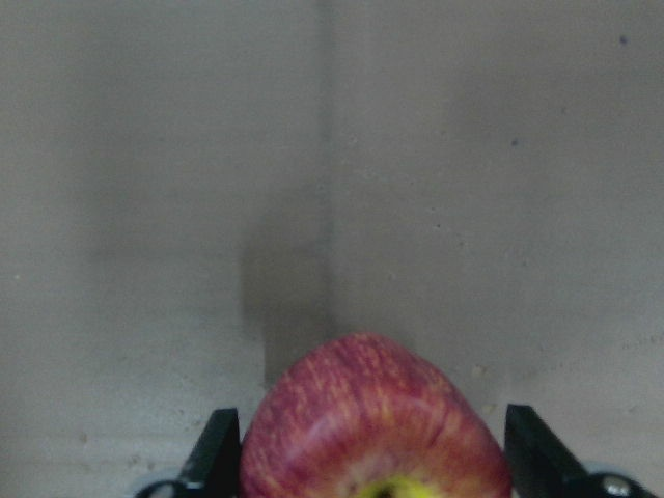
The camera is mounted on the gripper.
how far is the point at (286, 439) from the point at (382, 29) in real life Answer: 4.9 inches.
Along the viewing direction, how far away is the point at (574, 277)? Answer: 6.3 inches.
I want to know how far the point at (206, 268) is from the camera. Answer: 6.3 inches.
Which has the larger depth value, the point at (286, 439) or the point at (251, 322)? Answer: The point at (251, 322).
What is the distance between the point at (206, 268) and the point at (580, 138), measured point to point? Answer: 5.1 inches.
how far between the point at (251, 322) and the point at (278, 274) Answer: 0.7 inches.
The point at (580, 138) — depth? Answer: 6.2 inches.
